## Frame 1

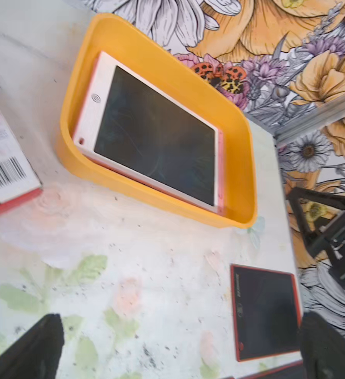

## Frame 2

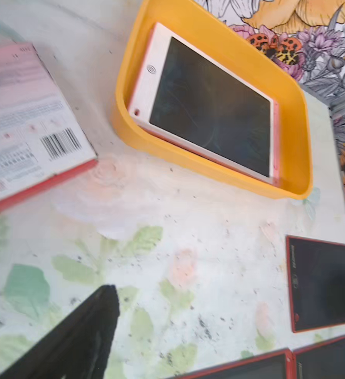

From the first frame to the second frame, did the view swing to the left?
yes
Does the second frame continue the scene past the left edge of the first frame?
yes
